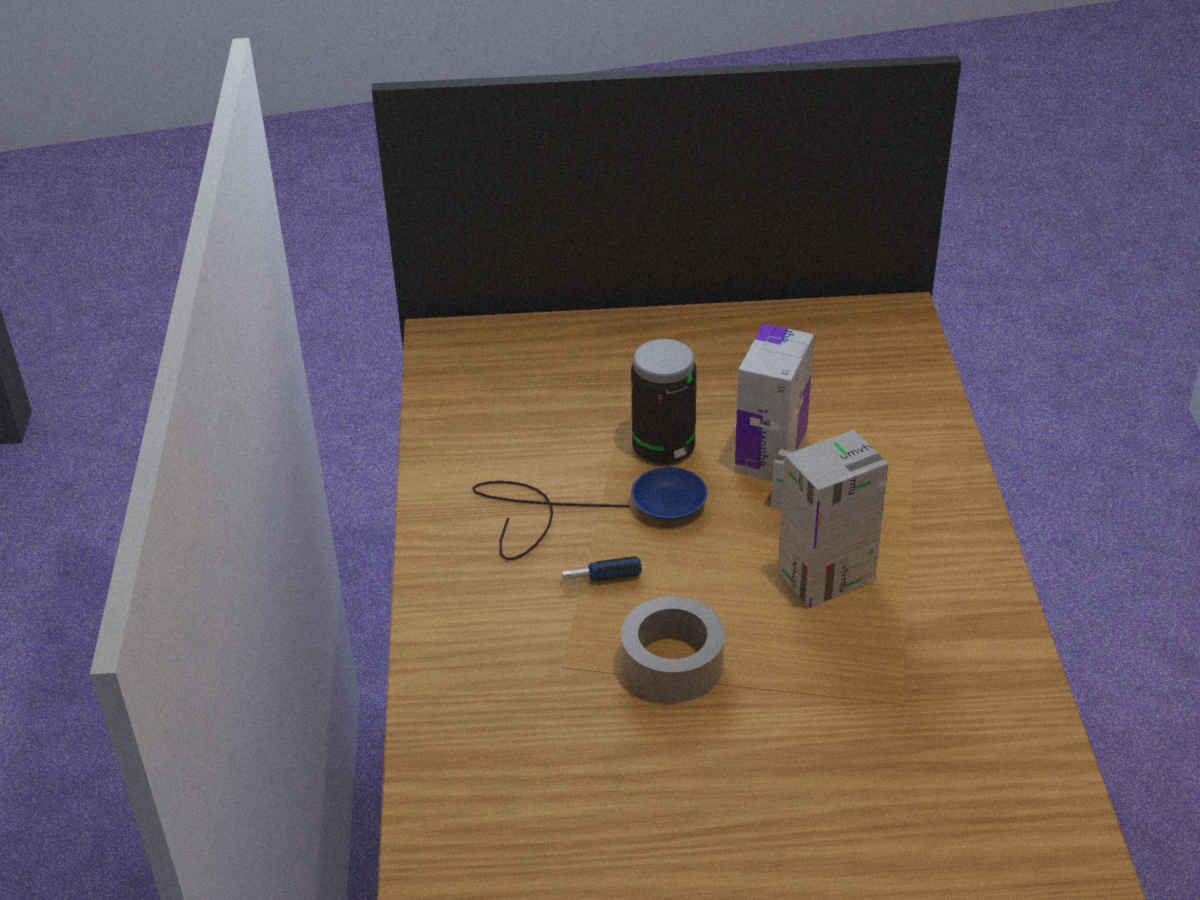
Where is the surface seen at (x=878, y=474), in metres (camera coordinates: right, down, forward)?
(0.305, 0.027, 1.887)

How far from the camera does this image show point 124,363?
144.58 inches

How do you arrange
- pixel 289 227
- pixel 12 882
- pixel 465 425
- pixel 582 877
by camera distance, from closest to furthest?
pixel 582 877, pixel 465 425, pixel 12 882, pixel 289 227

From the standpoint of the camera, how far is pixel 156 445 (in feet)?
5.062

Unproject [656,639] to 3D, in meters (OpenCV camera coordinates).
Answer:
(0.064, 0.213, 1.935)

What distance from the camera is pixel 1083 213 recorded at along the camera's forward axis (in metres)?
4.035

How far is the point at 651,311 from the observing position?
242.2cm

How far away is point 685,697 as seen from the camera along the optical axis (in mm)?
1865

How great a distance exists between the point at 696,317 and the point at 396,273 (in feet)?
1.388

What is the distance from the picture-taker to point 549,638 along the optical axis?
76.59 inches

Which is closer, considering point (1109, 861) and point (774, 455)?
point (1109, 861)

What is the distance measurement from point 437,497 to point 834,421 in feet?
1.715

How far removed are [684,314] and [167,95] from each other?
241.4 centimetres

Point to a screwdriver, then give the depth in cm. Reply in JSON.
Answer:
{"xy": [608, 569], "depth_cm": 199.7}

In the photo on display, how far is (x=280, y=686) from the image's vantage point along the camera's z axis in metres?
2.114

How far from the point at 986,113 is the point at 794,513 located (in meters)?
2.756

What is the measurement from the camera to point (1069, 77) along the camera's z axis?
4535mm

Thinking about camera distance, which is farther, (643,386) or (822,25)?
(822,25)
